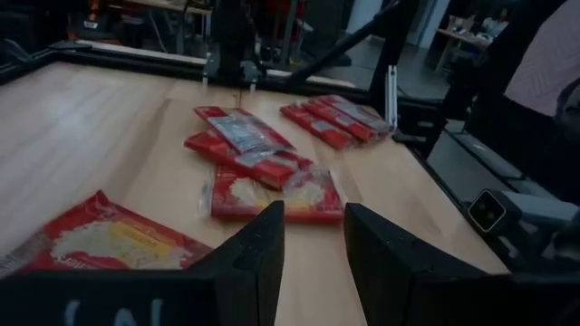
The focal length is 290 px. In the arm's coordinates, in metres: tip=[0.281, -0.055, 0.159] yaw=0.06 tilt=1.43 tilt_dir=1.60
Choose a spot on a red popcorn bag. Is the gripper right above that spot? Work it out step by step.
Red popcorn bag: pixel (324, 130)
Where the gripper would land: below the picture
Error right in the picture ≈ 0.069 m
Error up in the picture ≈ 0.402 m
Picture right, in the arm's axes = (cos(yaw), sin(yaw)) = (cos(0.06), sin(0.06)) = (0.998, 0.060)
Picture up, in the arm's axes = (-sin(yaw), cos(yaw)) = (-0.060, 0.998)
Move = error right * picture right + error up * picture up = 0.069 * (0.998, 0.060) + 0.402 * (-0.060, 0.998) = (0.045, 0.405) m
Target = tip + move = (0.281, -0.055) + (0.045, 0.405) = (0.326, 0.350) m
Distance to move = sqrt(0.045^2 + 0.405^2) = 0.407 m
Lined up (within 0.02 m)? 0.407 >= 0.02, so no
